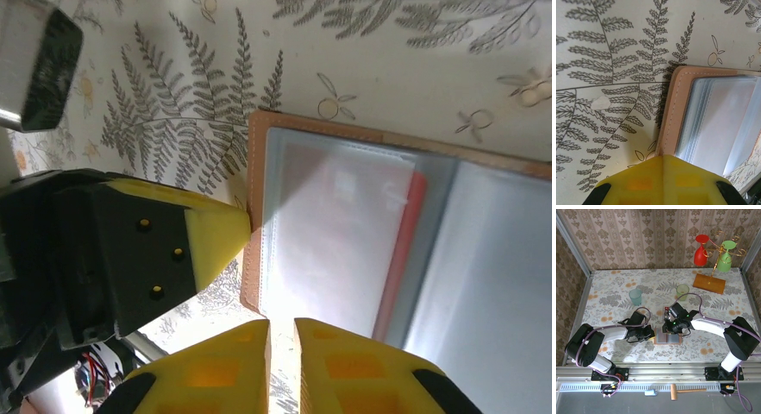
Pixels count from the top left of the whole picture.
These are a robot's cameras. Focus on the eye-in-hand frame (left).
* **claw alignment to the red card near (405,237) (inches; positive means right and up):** (1.7, 0.5)
